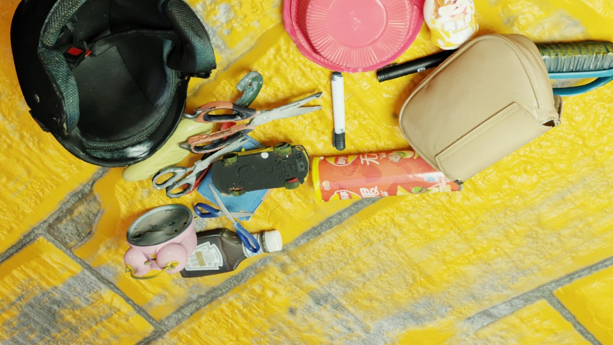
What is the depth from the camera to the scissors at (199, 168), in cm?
90.8
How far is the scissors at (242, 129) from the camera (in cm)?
84.1
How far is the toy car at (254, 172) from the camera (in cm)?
88.9
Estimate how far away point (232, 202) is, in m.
0.922
